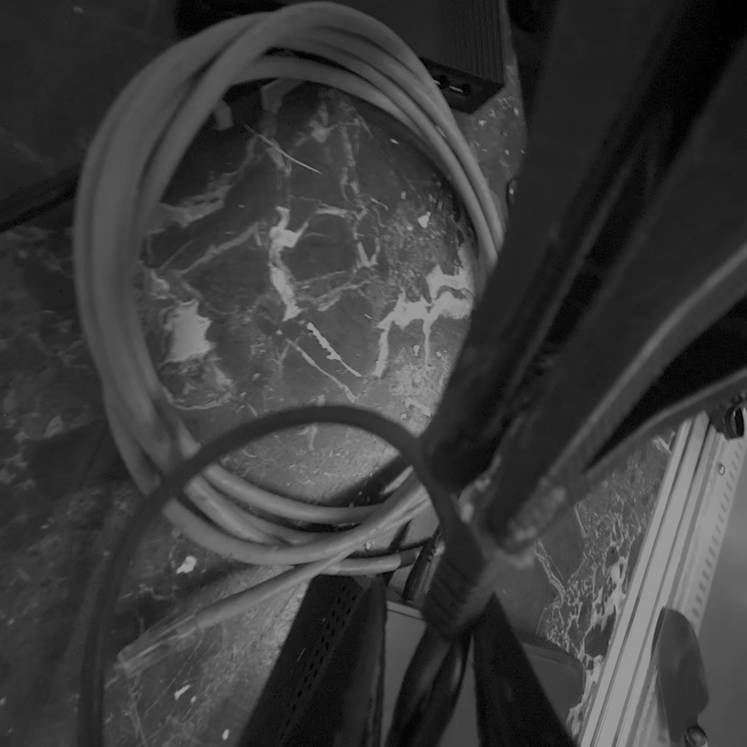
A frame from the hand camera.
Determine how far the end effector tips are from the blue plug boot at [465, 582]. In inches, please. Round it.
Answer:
That's about 1 inch.
